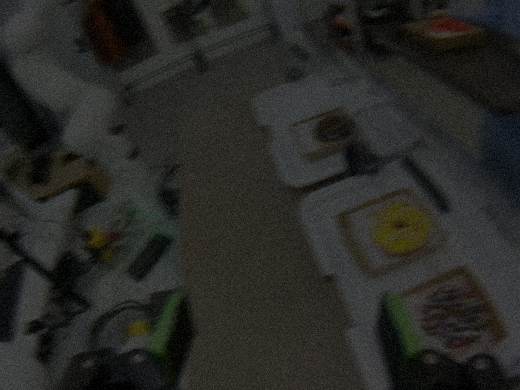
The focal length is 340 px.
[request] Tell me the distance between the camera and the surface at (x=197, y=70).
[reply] The surface at (x=197, y=70) sits about 158.0 in away.
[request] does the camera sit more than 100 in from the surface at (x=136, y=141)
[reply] Yep.
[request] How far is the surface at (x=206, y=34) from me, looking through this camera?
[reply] The depth is 154.8 in.
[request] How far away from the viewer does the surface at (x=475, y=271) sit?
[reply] Estimated at 17.3 in.
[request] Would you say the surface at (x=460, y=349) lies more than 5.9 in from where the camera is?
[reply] Yep.
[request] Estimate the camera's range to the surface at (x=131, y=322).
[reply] 30.2 in, roughly.
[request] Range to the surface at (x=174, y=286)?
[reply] Roughly 31.7 in.
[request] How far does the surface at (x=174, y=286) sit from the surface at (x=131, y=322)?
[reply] Somewhere around 5.7 in.
